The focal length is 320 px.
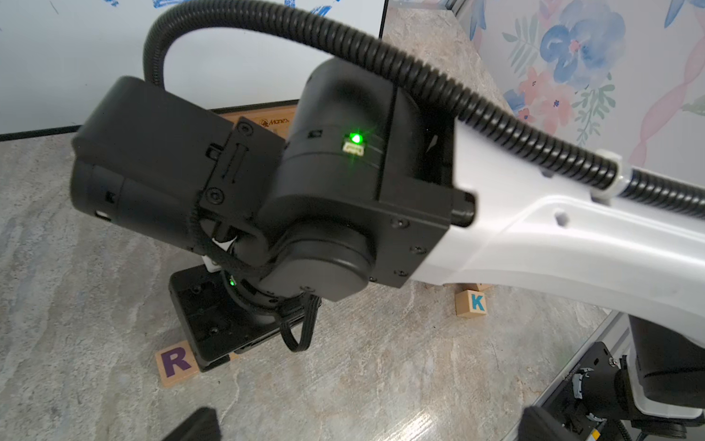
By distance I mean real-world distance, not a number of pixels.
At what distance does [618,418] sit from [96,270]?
0.658m

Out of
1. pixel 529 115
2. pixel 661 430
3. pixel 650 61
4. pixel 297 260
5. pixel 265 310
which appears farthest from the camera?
pixel 529 115

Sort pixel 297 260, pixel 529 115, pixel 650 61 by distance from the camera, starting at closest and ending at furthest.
1. pixel 297 260
2. pixel 650 61
3. pixel 529 115

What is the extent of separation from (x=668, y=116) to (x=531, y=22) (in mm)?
318

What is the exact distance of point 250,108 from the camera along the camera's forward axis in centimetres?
38.3

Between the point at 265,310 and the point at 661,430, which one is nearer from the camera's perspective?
the point at 265,310

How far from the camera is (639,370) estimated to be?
205mm

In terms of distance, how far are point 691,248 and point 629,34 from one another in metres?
0.652

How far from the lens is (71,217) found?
322 millimetres

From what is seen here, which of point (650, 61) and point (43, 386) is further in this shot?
point (650, 61)

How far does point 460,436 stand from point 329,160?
1.316 ft

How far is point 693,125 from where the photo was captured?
50.5 cm

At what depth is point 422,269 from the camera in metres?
0.126

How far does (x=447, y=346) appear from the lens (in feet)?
1.347

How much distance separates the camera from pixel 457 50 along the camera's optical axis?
0.712 metres

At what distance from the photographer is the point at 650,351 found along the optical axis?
192 mm

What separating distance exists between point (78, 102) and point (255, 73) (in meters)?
0.159

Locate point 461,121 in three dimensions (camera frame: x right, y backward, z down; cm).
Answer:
(4.1, -11.8, -3.4)

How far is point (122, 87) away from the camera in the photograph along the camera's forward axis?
139 millimetres

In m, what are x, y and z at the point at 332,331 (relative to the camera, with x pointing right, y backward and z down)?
(-0.023, -0.366, 0.122)

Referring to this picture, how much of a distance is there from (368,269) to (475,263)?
45mm

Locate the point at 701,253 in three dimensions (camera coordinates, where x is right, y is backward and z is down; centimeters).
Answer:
(13.2, -11.1, 1.2)

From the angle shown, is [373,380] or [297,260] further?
[373,380]
